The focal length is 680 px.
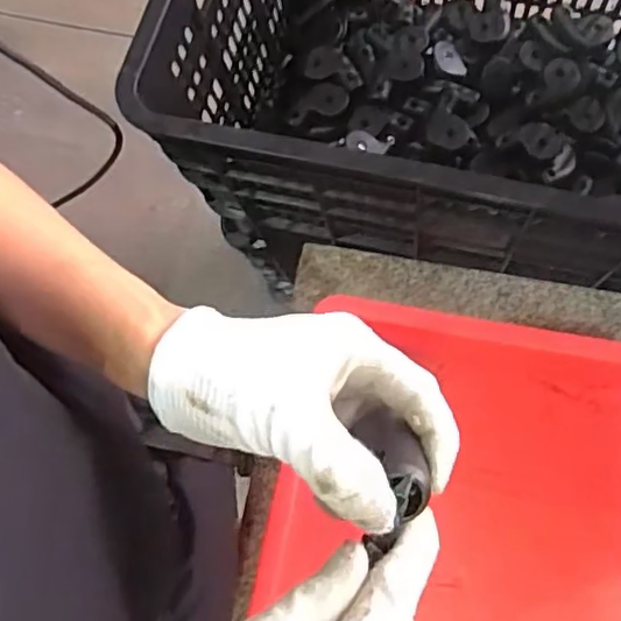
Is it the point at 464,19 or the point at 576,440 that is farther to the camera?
the point at 464,19

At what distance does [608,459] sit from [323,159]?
0.31 metres

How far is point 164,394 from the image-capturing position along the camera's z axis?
0.952 ft

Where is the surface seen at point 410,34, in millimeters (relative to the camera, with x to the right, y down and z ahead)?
(110, -306, 715)

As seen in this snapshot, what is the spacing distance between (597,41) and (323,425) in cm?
60.8

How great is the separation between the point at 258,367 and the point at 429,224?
310 mm

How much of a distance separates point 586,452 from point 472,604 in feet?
0.45

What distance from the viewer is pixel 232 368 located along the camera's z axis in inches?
11.41

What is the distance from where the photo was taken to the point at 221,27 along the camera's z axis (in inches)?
24.16

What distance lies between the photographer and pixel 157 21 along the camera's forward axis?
500 mm

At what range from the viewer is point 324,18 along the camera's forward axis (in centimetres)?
76.6

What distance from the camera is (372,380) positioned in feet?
0.97

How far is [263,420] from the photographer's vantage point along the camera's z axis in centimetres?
28.0

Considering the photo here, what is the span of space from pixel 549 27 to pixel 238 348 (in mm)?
603

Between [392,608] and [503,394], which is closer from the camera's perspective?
[392,608]

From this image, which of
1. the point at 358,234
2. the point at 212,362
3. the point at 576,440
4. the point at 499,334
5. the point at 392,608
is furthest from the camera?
the point at 358,234

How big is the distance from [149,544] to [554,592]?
0.32 m

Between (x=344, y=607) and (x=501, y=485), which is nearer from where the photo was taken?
(x=344, y=607)

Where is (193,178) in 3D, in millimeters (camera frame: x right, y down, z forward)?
(-100, -115, 592)

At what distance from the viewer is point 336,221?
0.62 meters

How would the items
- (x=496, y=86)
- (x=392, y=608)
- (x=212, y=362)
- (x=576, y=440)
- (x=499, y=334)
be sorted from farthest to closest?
(x=496, y=86) → (x=576, y=440) → (x=499, y=334) → (x=212, y=362) → (x=392, y=608)

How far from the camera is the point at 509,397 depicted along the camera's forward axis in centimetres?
52.8

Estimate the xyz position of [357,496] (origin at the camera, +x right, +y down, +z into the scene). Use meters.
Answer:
(0.018, 0.067, 0.265)
